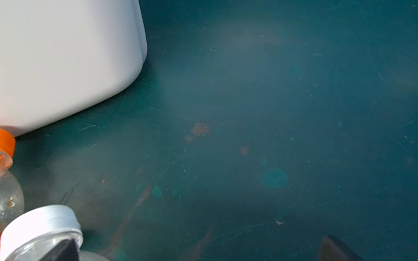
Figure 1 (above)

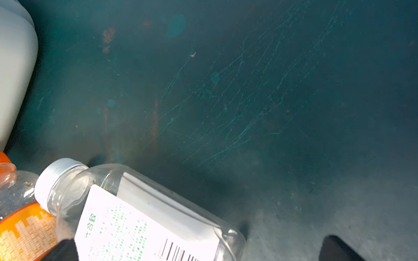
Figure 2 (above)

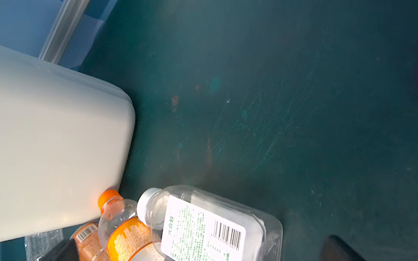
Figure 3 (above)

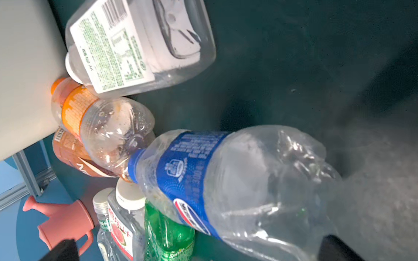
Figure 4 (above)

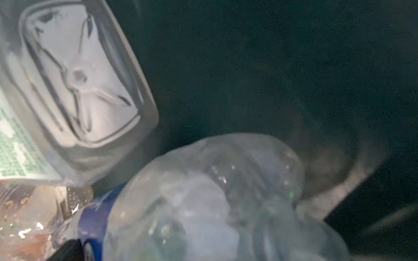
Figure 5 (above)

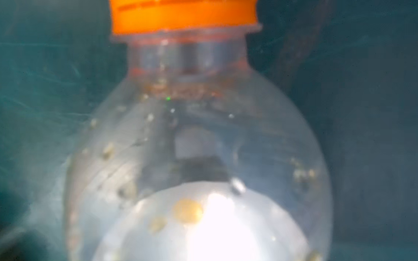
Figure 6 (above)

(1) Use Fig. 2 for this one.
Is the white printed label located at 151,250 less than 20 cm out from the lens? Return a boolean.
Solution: True
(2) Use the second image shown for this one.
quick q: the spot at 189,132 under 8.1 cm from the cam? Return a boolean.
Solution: False
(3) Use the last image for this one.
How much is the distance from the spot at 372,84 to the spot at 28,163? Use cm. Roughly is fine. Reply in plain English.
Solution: About 14 cm.
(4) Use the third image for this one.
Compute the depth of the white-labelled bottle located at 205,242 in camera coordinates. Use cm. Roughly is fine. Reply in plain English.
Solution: Somewhere near 23 cm.
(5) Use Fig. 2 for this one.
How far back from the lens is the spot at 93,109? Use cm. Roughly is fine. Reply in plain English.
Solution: 22 cm, roughly.
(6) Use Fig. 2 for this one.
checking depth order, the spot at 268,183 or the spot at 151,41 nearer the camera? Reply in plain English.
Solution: The spot at 268,183 is closer.
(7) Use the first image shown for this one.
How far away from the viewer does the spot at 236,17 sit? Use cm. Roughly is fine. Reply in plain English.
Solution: Looks like 30 cm.
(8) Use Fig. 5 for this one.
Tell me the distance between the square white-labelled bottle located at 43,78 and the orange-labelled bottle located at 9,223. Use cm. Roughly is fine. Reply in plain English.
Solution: About 12 cm, straight-line.
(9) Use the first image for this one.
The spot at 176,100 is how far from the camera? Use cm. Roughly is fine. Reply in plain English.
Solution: Close to 23 cm.
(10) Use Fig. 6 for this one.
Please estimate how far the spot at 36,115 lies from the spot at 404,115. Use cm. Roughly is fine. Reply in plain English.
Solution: Around 13 cm, point to point.
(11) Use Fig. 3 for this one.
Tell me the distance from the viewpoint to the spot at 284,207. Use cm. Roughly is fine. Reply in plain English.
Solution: Maybe 23 cm.
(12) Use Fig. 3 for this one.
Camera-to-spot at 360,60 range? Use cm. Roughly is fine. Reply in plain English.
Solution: I'd estimate 20 cm.
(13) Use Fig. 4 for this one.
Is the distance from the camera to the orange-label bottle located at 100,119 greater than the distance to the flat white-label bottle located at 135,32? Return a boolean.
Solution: True
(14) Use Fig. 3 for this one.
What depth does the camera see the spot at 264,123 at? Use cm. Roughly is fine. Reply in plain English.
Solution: Its depth is about 25 cm.
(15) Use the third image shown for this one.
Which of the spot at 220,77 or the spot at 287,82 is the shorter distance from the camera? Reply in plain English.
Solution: Should be the spot at 287,82.
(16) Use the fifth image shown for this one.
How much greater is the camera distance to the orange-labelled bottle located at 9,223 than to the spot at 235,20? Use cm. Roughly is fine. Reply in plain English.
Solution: 7 cm more distance.
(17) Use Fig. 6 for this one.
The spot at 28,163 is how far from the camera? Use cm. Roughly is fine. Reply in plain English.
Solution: The depth is 11 cm.
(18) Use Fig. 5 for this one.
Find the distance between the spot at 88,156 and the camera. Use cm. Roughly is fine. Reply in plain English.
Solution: I'd estimate 8 cm.
